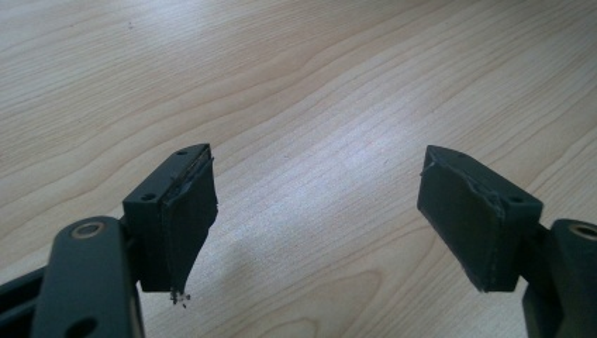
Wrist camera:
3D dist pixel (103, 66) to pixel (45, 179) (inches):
3
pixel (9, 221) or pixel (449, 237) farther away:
pixel (9, 221)
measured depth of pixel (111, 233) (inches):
3
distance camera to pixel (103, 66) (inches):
7
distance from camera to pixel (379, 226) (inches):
6
